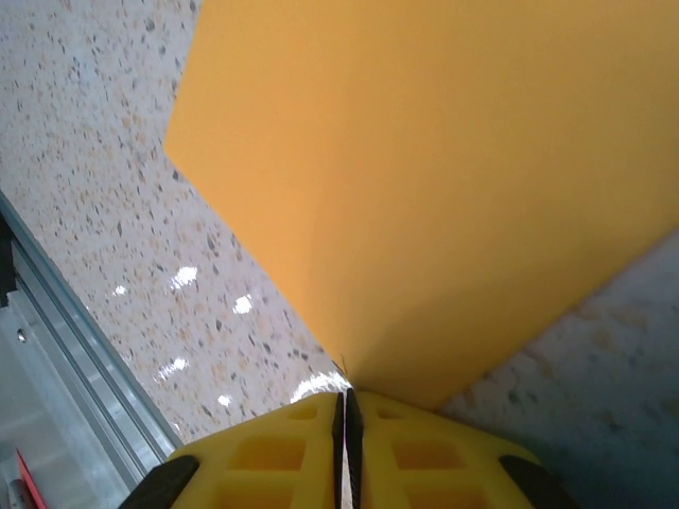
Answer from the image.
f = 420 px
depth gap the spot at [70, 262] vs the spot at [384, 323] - 11 centimeters
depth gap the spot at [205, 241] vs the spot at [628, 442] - 6 centimeters
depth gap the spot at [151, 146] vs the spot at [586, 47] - 7 centimeters
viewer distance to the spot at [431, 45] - 6 centimeters
